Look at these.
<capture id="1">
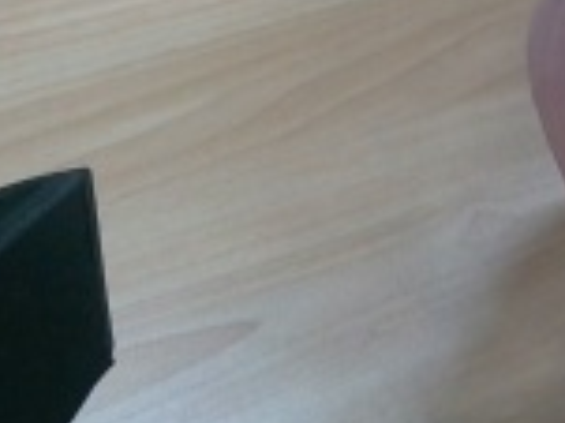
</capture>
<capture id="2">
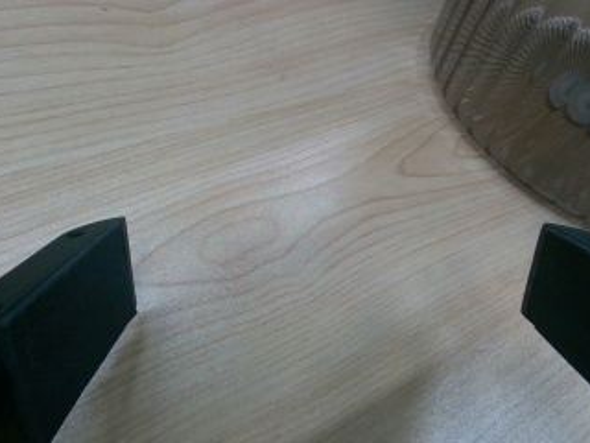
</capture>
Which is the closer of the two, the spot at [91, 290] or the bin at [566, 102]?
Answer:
The spot at [91, 290].
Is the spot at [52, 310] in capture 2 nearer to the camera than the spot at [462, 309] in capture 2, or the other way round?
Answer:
The spot at [52, 310] in capture 2.
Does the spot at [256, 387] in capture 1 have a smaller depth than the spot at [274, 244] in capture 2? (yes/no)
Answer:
No.
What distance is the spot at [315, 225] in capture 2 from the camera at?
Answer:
127 millimeters.
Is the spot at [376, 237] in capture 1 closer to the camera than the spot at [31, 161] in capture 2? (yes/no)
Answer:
No.
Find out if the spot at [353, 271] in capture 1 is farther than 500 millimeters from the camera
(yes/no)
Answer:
No.
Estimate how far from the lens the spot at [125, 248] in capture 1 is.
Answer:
245 millimeters.
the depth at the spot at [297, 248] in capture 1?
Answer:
241 millimeters.
